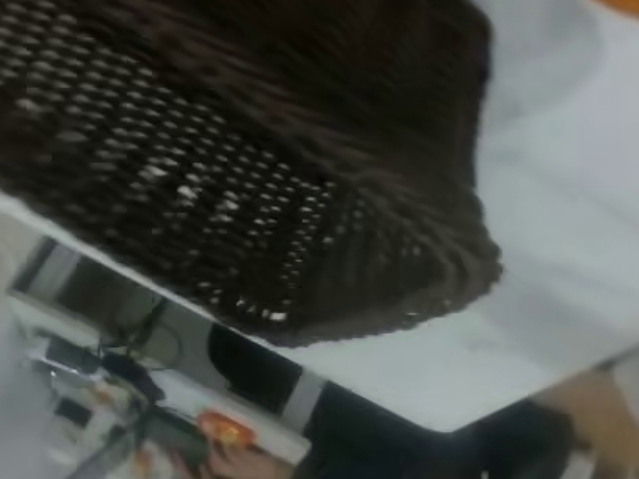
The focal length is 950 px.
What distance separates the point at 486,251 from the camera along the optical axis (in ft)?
0.95

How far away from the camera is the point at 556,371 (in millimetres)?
533

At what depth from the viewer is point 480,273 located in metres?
0.29

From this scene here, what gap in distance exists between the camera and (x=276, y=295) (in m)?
0.44

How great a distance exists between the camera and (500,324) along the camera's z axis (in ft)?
1.69

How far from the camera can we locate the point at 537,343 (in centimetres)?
51.8

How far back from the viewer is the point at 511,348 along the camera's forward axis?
53.2cm

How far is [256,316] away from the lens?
17.23 inches
